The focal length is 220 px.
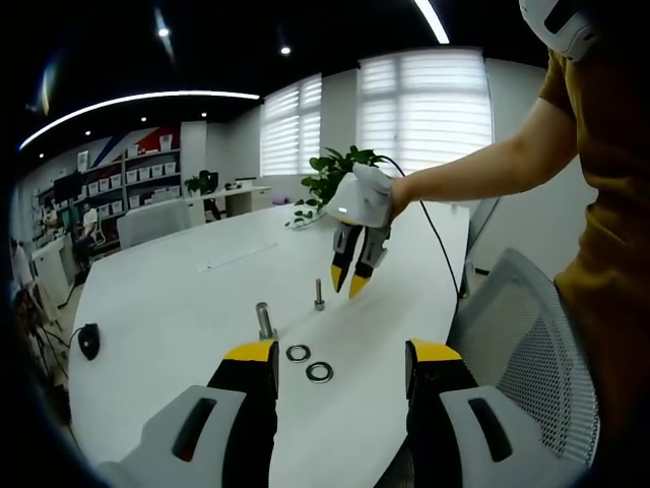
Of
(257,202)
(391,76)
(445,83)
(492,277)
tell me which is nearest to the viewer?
(492,277)

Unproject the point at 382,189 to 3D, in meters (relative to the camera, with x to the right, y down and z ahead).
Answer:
(0.057, -0.066, 0.231)

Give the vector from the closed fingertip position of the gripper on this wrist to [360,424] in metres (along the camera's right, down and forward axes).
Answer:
(0.027, 0.135, 0.058)

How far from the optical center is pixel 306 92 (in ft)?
9.357

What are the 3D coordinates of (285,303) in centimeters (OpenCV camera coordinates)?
(-9.1, 10.9, 40.5)

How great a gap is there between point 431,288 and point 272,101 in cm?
440.0

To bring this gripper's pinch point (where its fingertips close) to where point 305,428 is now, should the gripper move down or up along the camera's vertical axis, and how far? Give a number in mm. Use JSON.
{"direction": "down", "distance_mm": 137}

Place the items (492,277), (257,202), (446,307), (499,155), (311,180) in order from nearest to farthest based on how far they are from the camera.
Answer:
(499,155)
(492,277)
(446,307)
(311,180)
(257,202)

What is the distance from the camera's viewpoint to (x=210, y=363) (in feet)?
0.801

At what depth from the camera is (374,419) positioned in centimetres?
17.8

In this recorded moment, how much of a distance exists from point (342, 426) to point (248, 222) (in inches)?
43.70

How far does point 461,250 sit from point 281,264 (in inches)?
23.95

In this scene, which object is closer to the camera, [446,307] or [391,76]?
[446,307]

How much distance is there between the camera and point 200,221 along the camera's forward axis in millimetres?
2539

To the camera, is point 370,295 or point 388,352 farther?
point 370,295

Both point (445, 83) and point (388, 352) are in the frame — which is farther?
point (445, 83)

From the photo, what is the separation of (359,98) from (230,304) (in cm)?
289.4

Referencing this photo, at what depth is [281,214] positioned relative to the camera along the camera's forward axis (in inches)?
50.88

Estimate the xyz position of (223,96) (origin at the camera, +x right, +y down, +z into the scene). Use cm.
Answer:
(-231.5, -325.1, 326.2)

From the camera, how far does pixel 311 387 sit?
22.5 centimetres

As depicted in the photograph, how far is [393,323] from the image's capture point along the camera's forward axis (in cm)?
34.2

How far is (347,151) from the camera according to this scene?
2.643m

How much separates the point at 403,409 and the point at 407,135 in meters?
2.550

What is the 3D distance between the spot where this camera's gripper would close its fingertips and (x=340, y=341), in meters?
0.211

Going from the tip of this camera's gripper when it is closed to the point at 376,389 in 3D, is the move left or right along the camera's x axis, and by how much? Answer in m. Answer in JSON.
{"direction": "right", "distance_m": 0.051}

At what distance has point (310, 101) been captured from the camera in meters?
2.865

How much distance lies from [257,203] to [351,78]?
7.493 feet
